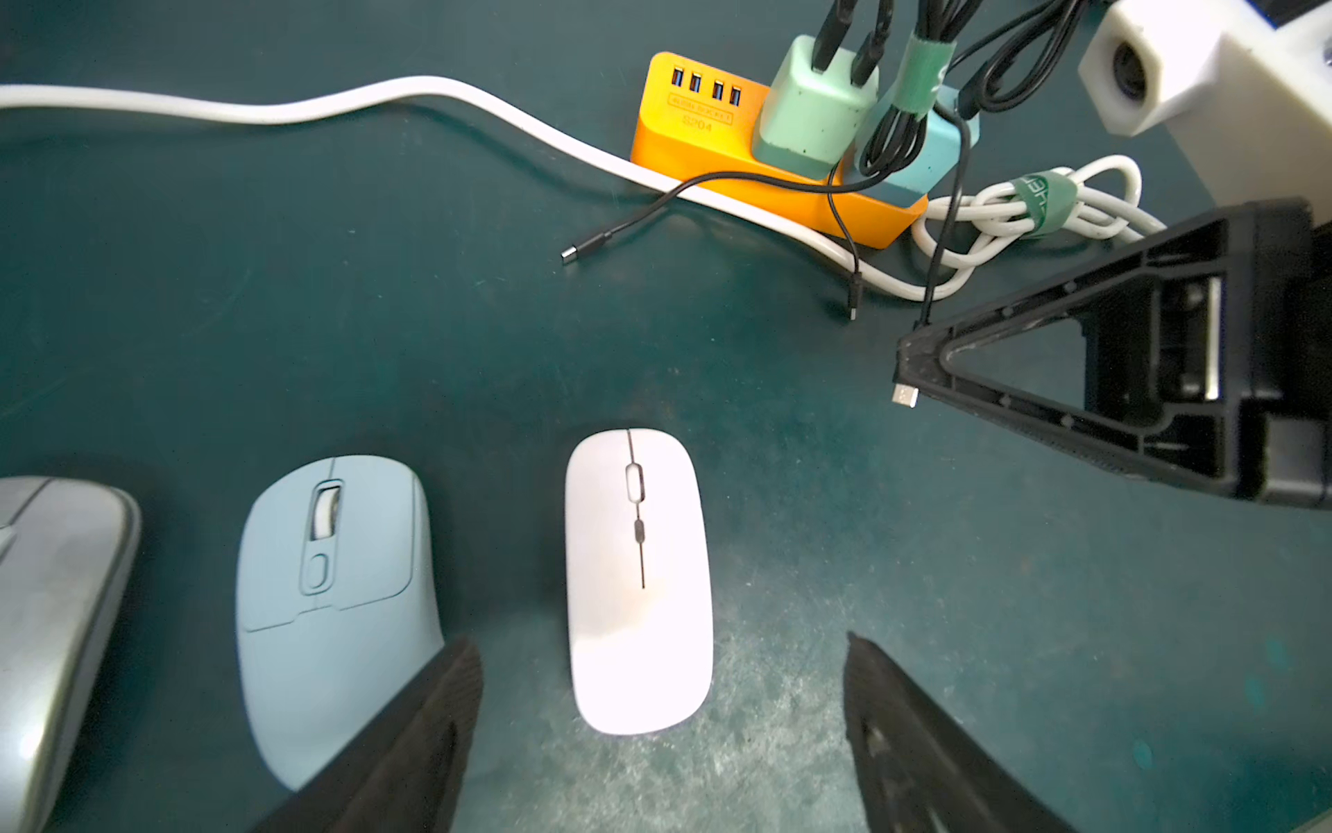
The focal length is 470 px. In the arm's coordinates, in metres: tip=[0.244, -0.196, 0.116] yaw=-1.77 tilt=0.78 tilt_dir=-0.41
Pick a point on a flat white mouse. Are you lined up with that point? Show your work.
Flat white mouse: at (638, 577)
Going straight down, the gripper lands at: (613, 616)
Error right in the picture ≈ 0.010 m
Error up in the picture ≈ 0.012 m
Picture right, in the arm's axes = (cos(yaw), sin(yaw)) = (cos(-1.77), sin(-1.77)) = (-0.198, -0.980)
Picture up, in the arm's axes = (-sin(yaw), cos(yaw)) = (0.980, -0.198)
Move = error right × picture right + error up × picture up = 0.010 × (-0.198, -0.980) + 0.012 × (0.980, -0.198) = (0.010, -0.012) m
Target = tip + move = (0.244, -0.196) + (0.010, -0.012) = (0.254, -0.208) m
Distance to move = √(0.010² + (-0.012)²) = 0.016 m
Lined up (within 0.02 m)? 0.016 < 0.02, so yes
